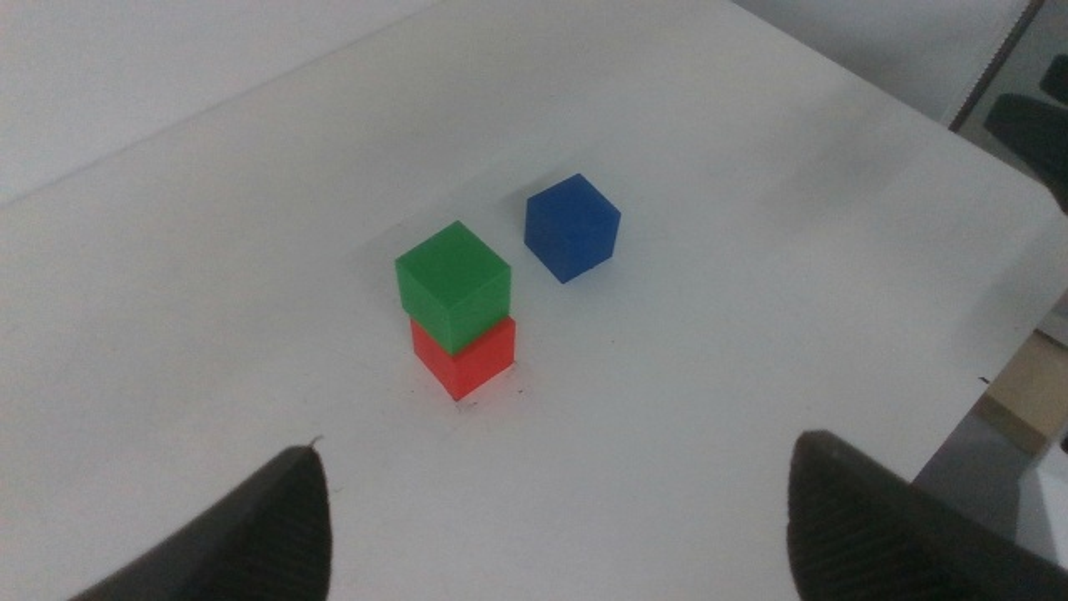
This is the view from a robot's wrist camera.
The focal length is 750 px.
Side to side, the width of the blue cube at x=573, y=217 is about 6.8 cm.
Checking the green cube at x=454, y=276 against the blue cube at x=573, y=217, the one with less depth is the green cube.
